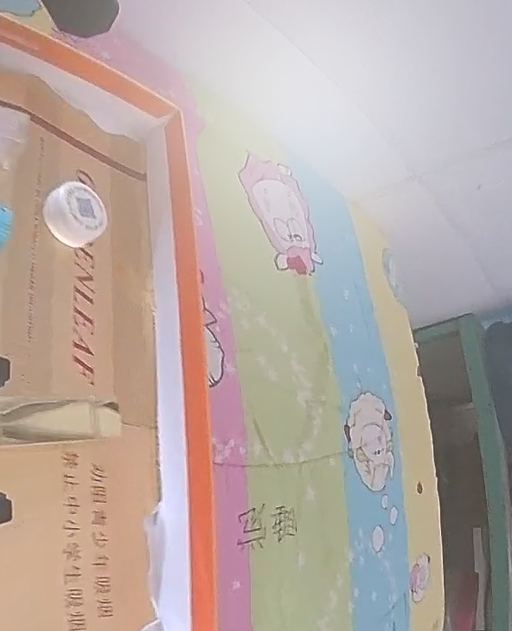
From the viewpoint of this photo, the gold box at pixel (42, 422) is 17.2 cm away.
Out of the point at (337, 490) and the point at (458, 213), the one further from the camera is the point at (458, 213).
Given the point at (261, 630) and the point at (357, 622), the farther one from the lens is the point at (357, 622).
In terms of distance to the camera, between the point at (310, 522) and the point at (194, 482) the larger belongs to the point at (310, 522).
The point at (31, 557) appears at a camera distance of 16.6 cm.
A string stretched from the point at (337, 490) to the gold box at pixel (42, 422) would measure 25.8 cm.
